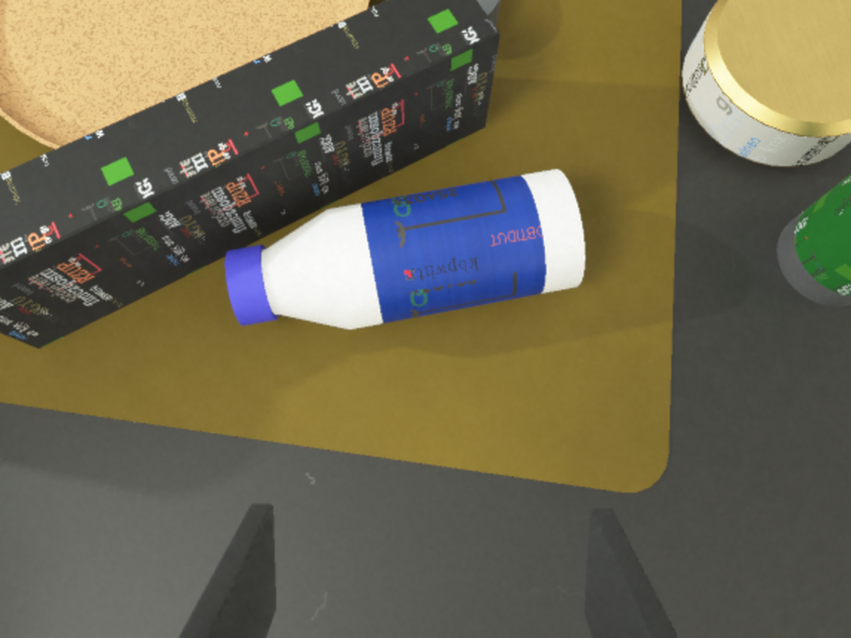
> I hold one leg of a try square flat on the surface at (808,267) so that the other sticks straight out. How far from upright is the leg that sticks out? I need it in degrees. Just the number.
89
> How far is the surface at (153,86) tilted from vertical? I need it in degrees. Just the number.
90
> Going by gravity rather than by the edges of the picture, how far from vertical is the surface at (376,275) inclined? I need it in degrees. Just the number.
59
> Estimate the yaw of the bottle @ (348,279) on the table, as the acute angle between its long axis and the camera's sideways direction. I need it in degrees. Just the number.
11
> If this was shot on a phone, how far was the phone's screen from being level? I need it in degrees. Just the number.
15
